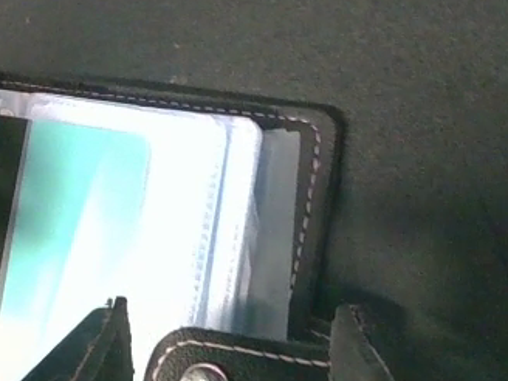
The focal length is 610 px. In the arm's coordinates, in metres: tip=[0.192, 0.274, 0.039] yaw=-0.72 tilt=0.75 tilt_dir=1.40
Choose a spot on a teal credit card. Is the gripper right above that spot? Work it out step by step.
Teal credit card: pixel (50, 226)
Going straight down, the gripper lands at: (292, 316)
Offset right in the picture ≈ -0.058 m
Offset up in the picture ≈ 0.017 m
Picture right, in the arm's axes = (cos(yaw), sin(yaw)) = (cos(-0.72), sin(-0.72)) = (0.752, -0.659)
Picture up, in the arm's axes = (-sin(yaw), cos(yaw)) = (0.659, 0.752)
Move = offset right × picture right + offset up × picture up = -0.058 × (0.752, -0.659) + 0.017 × (0.659, 0.752) = (-0.032, 0.051) m
New position = tip + move = (0.192, 0.274) + (-0.032, 0.051) = (0.160, 0.325) m
Distance to move = √((-0.032)² + 0.051²) = 0.060 m
Lined up (within 0.02 m)? 0.060 ≥ 0.02, so no
